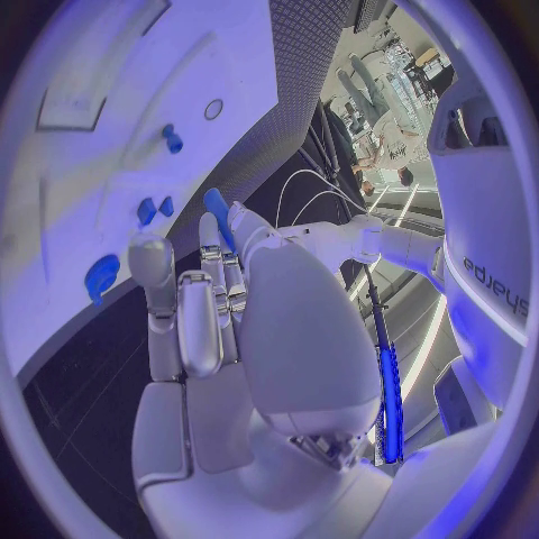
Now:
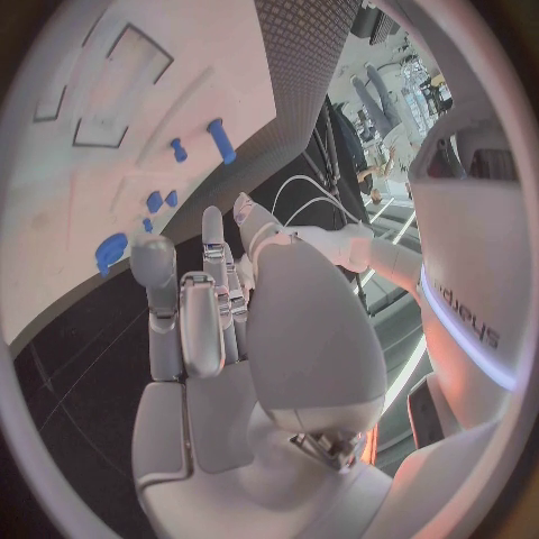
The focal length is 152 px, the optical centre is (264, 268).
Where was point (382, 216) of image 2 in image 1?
[378, 205]
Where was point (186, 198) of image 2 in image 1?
[184, 205]
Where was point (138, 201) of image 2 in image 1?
[128, 212]
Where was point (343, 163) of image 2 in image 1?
[340, 155]
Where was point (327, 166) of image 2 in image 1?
[325, 160]
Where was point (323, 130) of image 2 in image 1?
[319, 123]
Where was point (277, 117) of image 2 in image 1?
[279, 103]
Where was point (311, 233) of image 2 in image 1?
[321, 228]
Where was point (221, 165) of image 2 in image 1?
[221, 164]
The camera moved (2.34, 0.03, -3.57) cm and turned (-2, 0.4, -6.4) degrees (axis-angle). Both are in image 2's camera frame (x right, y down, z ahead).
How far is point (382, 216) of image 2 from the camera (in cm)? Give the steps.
Match in image 1: (378, 205)
Lens distortion: too large to triangulate
Depth by eye ≈ 393.5 cm
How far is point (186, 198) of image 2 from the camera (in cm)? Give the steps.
Match in image 1: (184, 205)
Lens distortion: too large to triangulate
Depth by eye ≈ 27.9 cm
